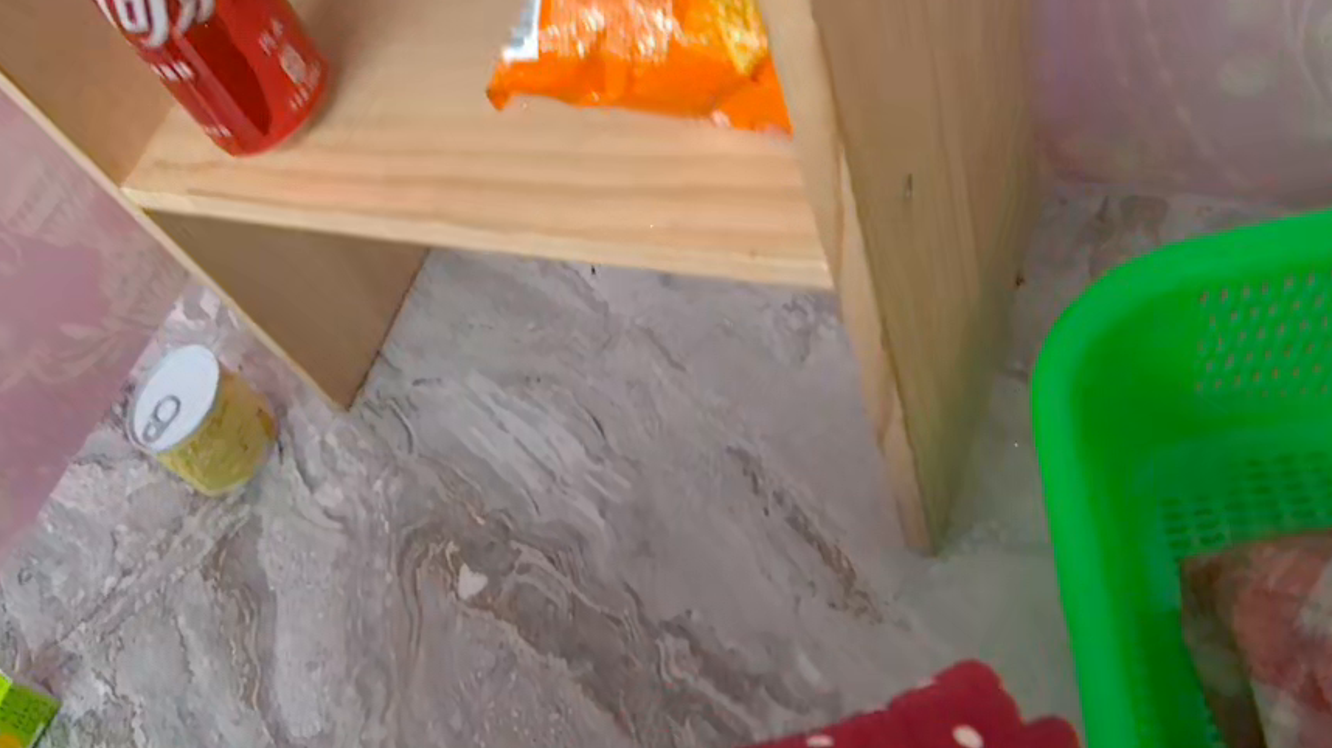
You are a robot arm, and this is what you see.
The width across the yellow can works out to 3.6 inches.
